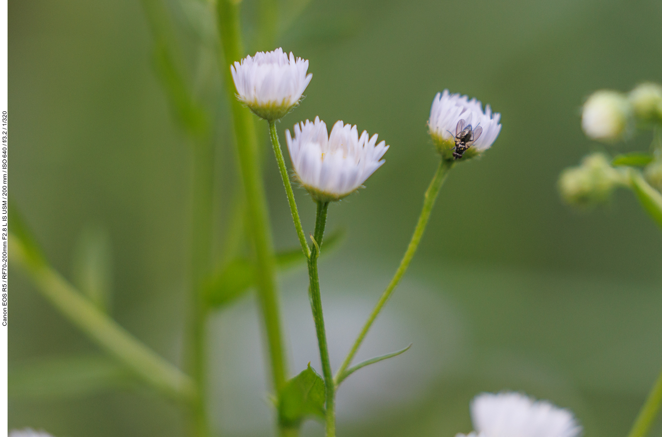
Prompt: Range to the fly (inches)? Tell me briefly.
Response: Depth: 4.4 inches.

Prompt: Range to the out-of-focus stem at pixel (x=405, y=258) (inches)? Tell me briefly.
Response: Depth: 4.2 inches.

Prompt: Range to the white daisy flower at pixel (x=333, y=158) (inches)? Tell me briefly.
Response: Depth: 4.1 inches.

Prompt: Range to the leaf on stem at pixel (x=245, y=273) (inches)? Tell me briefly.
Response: Depth: 5.7 inches.

